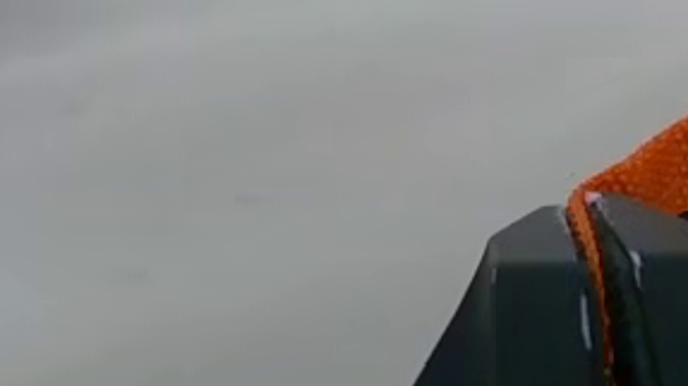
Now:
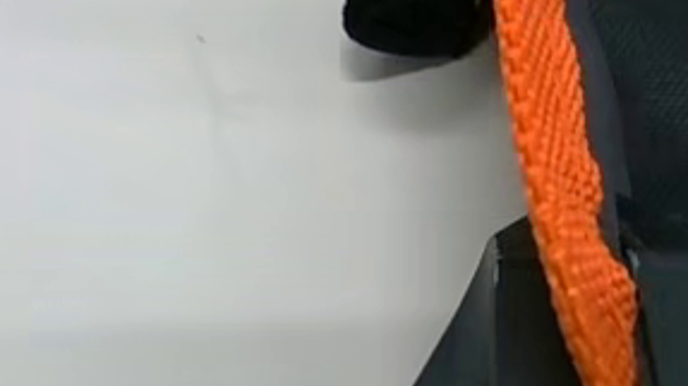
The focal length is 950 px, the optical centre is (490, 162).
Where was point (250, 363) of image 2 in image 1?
out of view
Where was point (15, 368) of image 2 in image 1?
out of view
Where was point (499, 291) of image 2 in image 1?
on the gripper
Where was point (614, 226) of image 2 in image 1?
on the gripper
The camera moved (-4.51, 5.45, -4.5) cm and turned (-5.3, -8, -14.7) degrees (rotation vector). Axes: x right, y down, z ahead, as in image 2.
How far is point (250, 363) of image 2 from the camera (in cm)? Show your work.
Same point in image 1: out of view, so can't triangulate
Depth by eye ≈ 11.4 cm
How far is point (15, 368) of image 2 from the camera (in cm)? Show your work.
Same point in image 1: out of view, so can't triangulate
Depth by eye ≈ 10.9 cm
